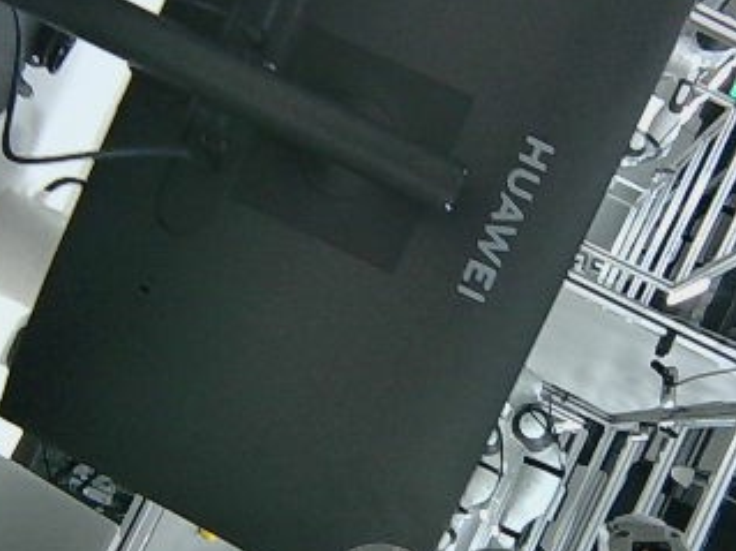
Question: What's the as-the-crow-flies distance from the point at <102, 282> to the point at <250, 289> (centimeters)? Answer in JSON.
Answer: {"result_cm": 10.5}

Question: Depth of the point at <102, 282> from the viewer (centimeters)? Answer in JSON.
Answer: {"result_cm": 72.3}

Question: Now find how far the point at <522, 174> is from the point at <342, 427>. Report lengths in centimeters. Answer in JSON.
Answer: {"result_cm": 19.6}

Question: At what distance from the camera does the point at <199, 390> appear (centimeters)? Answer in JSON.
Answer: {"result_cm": 70.2}

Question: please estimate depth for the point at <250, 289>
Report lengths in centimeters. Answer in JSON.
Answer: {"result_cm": 69.5}

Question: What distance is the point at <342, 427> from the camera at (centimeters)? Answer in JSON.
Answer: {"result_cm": 67.9}

